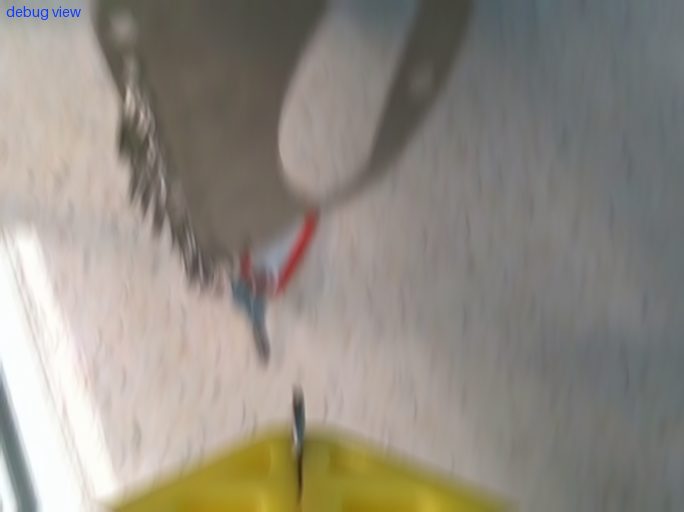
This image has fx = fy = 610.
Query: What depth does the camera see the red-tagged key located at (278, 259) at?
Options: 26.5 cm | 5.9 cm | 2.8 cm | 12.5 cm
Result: 26.5 cm
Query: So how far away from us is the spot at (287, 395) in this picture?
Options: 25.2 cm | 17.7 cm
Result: 25.2 cm
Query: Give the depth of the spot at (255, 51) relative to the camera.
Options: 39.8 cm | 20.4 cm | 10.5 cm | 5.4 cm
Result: 10.5 cm
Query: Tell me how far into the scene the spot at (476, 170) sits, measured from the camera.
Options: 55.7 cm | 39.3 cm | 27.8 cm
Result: 27.8 cm
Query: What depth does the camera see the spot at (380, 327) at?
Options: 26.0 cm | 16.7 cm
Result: 26.0 cm
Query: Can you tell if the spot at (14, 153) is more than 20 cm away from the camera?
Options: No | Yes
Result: Yes
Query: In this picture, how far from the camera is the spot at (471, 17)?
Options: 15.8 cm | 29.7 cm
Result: 29.7 cm
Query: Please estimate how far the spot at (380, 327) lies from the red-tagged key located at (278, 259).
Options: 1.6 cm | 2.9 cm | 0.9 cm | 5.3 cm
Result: 5.3 cm
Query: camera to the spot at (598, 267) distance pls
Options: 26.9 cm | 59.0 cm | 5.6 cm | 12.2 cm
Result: 26.9 cm
